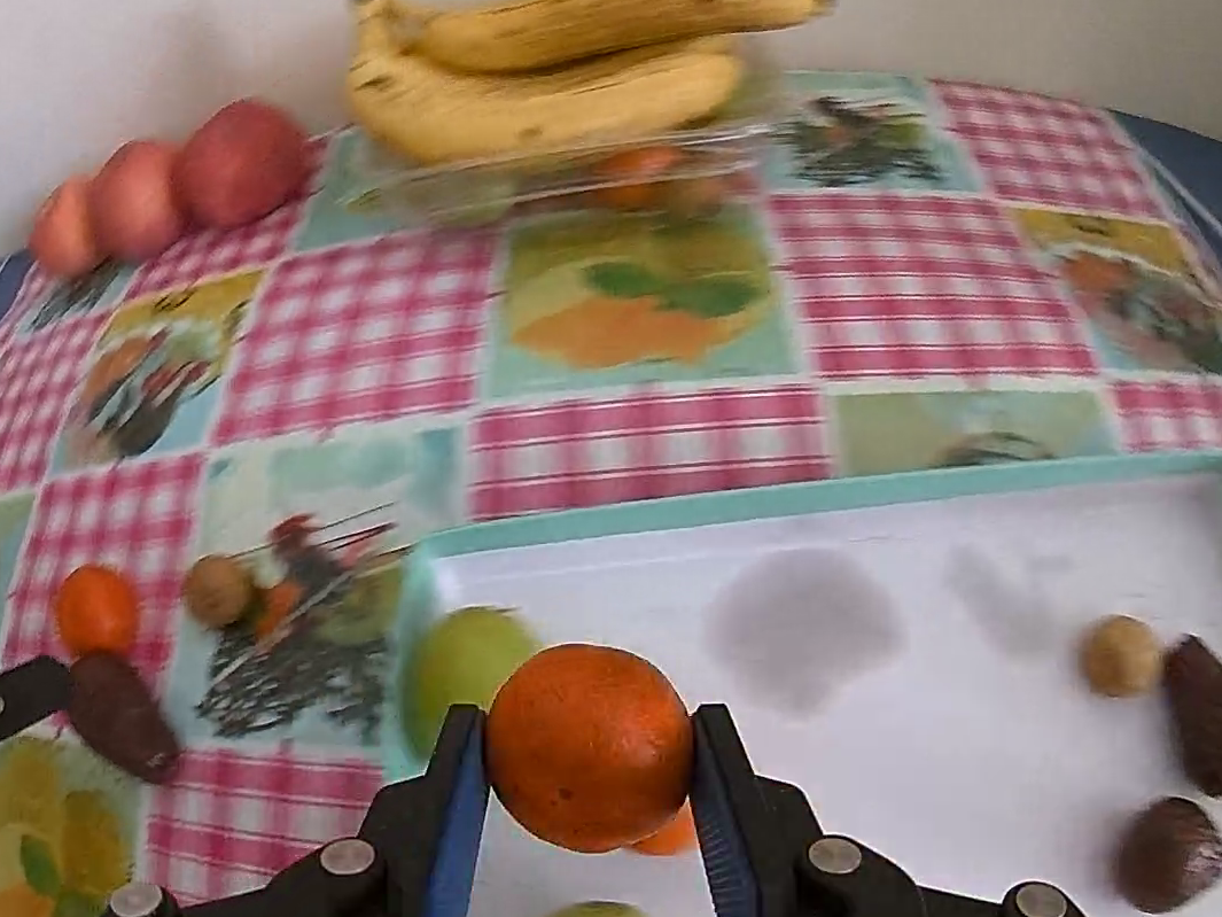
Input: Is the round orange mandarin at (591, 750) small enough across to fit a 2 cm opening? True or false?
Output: False
